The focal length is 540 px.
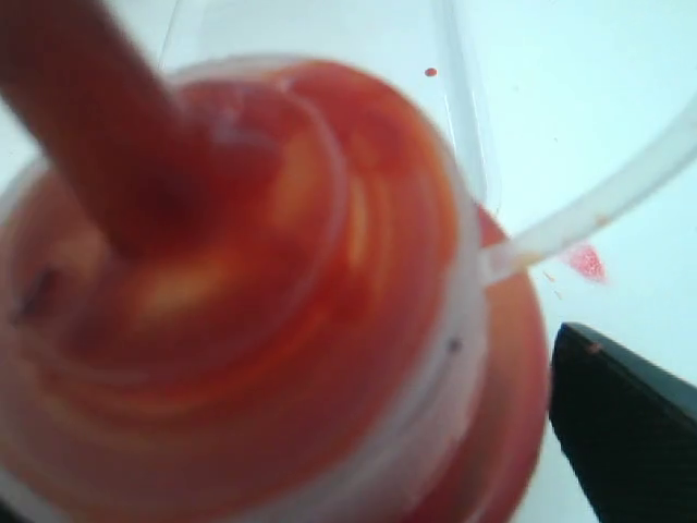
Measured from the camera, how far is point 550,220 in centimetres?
23.3

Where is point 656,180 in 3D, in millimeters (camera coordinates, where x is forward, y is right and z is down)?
(234, 133, -26)

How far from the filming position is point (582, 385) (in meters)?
0.094

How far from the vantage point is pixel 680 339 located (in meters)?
0.195

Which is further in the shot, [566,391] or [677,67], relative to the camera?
[677,67]

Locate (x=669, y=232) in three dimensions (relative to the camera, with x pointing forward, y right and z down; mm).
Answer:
(219, 130, -3)

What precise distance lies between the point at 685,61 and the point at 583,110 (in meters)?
0.058

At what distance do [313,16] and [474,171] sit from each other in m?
0.166

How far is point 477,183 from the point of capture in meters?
0.255

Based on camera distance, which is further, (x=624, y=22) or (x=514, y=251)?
(x=624, y=22)

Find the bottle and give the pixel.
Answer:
(272,282)

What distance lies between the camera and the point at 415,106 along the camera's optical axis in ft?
0.950

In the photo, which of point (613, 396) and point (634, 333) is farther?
point (634, 333)

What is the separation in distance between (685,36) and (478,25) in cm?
10.6

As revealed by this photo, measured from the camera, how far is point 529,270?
0.226 metres

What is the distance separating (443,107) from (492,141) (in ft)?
0.116

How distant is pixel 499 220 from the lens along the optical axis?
0.241 metres

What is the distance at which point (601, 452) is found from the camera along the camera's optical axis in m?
0.087
